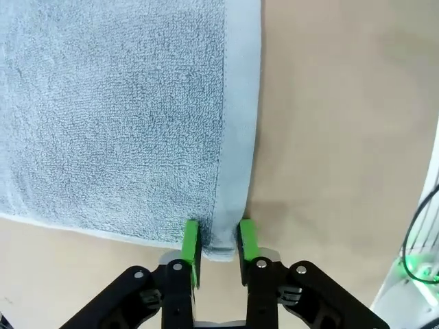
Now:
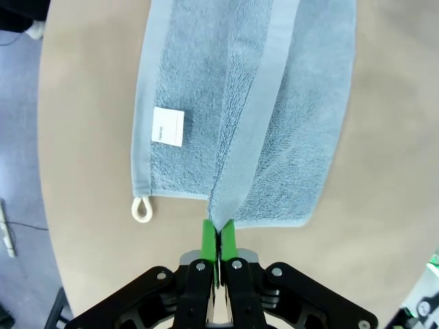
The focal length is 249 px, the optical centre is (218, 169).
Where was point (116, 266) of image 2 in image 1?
out of view
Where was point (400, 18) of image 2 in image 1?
out of view
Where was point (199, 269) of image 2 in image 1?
on the gripper
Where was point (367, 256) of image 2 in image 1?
hidden
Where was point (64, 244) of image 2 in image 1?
out of view
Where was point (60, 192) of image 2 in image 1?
out of view
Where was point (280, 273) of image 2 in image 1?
on the gripper
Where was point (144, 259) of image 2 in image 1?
out of view
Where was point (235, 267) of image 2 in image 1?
on the gripper
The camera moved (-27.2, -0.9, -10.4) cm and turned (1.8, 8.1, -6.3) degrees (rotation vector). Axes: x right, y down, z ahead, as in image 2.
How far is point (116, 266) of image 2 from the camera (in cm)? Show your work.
Same point in image 1: out of view, so can't triangulate
Estimated depth ≈ 27.9 cm
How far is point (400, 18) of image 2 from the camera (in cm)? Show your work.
Same point in image 1: out of view, so can't triangulate
Estimated depth ≈ 18.1 cm
